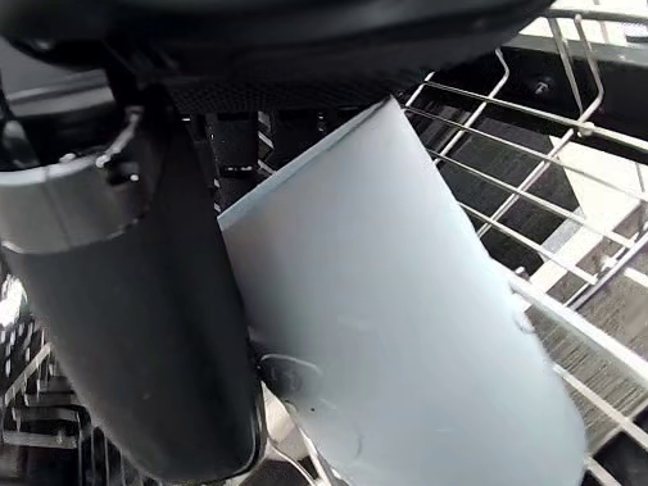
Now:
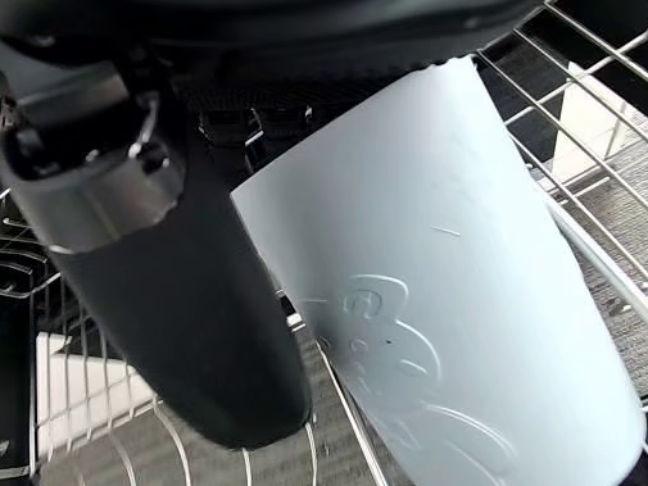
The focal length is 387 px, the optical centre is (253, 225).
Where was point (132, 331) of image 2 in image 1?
on the gripper
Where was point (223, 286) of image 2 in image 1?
moved
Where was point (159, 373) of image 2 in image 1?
on the gripper
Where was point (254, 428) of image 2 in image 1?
on the gripper
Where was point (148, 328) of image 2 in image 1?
on the gripper
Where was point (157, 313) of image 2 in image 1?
on the gripper
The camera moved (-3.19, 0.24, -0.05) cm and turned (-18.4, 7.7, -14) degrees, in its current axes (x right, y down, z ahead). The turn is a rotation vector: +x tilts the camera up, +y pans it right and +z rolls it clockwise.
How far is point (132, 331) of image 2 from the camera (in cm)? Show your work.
In image 1: it moves with the camera, so can't triangulate
Depth by eye ≈ 6.4 cm
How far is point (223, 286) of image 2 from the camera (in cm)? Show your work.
In image 1: it moved, so can't triangulate
Depth by eye ≈ 6.5 cm
